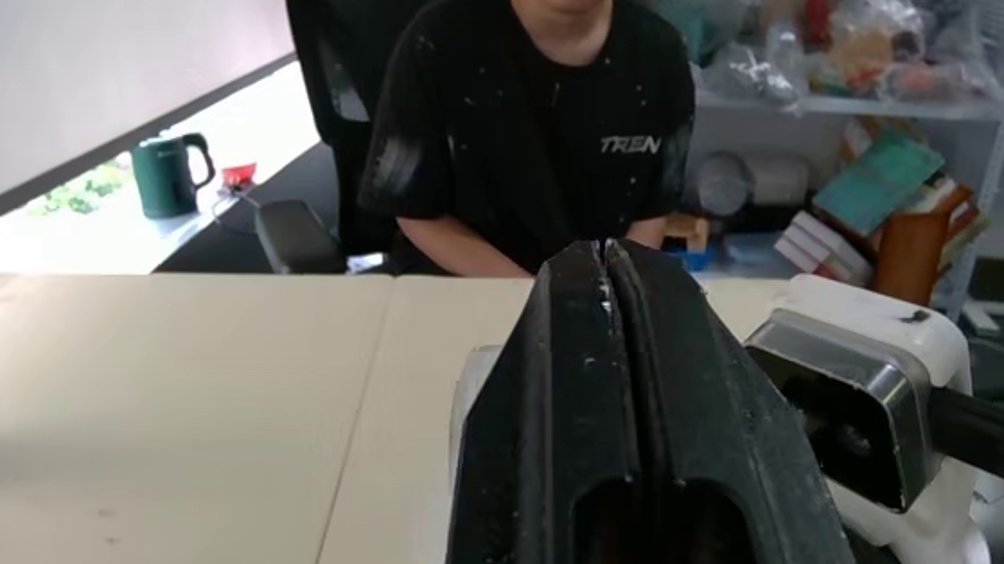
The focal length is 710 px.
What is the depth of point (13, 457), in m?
0.429
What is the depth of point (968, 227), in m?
1.548
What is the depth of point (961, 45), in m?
1.549
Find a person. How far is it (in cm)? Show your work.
Pixel: (570, 117)
Opposite edges: (427, 7), (685, 50)
Apparent size = √((685 − 427)² + (50 − 7)²) = 262 px
Actual size ≈ 33.3 cm
Distance = focal length × actual size / apparent size = 710 × 33.3 / 262 = 90.2 cm
